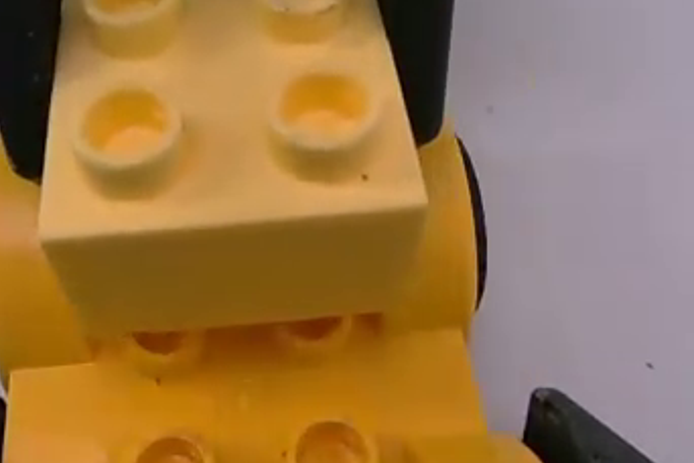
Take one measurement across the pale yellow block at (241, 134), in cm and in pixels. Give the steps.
Actual span ≈ 3.3 cm
Opposite edges: (46, 150), (408, 121)
Span in the image = sqrt((408 - 46)^2 + (150 - 121)^2) = 363 px
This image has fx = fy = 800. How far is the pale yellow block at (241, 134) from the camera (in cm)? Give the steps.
Distance = focal length * actual span / span in the image = 800 * 3.3 / 363 = 7.3 cm
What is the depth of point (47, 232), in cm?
6.7
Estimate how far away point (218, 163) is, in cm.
7.1
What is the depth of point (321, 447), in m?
0.079
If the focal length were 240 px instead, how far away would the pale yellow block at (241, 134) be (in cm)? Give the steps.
Distance = focal length * actual span / span in the image = 240 * 3.3 / 363 = 2.2 cm
